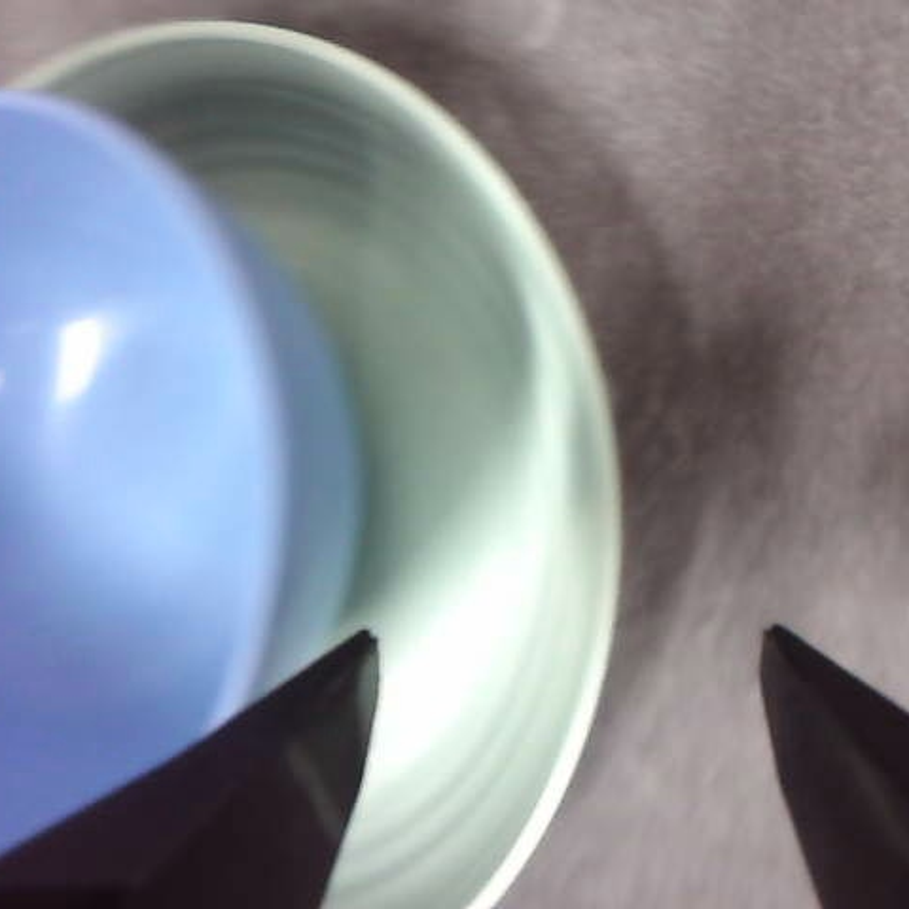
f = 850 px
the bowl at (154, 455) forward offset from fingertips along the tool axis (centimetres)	8.3
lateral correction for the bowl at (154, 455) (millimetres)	97 left
